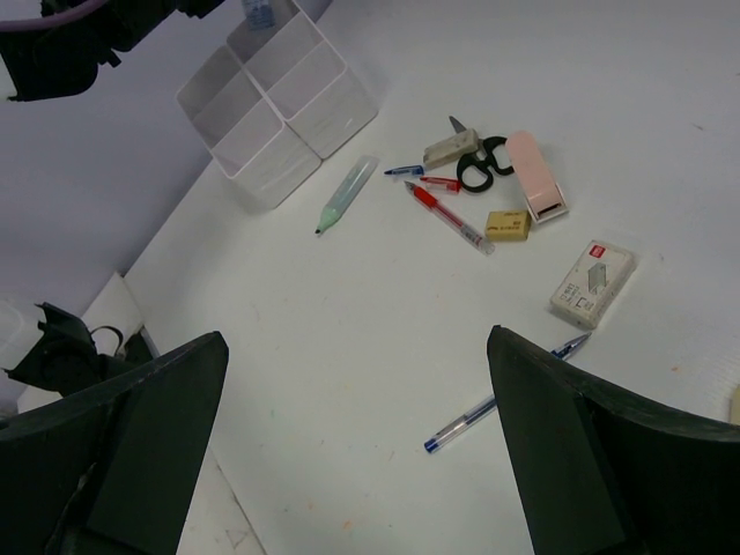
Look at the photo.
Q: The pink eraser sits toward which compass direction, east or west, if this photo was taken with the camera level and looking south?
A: west
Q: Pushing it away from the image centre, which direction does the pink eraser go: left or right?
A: right
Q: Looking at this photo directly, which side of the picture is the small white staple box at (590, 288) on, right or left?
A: right
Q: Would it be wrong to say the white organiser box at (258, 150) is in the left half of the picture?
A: no
